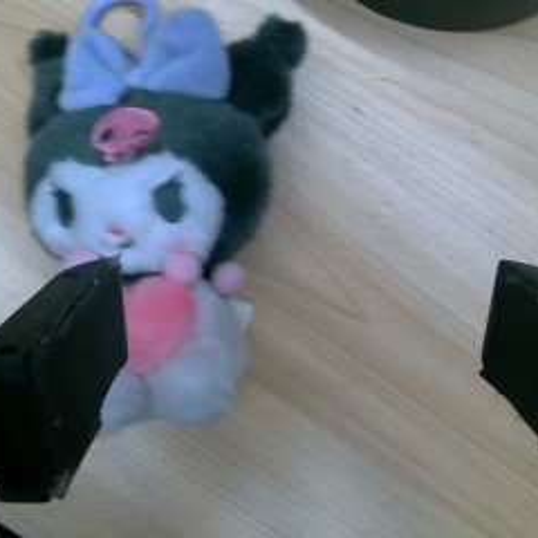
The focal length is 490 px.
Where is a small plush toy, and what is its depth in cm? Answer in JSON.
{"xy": [153, 119], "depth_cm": 13.0}
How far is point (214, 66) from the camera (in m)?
0.136
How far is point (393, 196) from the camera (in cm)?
18.3
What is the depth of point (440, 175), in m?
0.184
